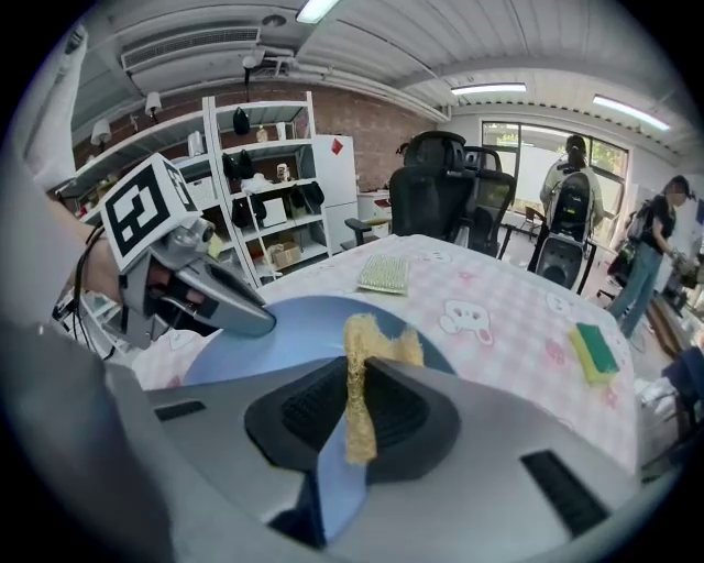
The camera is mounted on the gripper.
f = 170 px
By my estimate, the sponge @ (381, 344) is 4.3 inches from the camera.
The camera depth at the plate @ (287, 334) is 6.4 inches.
Measured from the camera, the farther of point (342, 224) and point (451, 210) is point (342, 224).
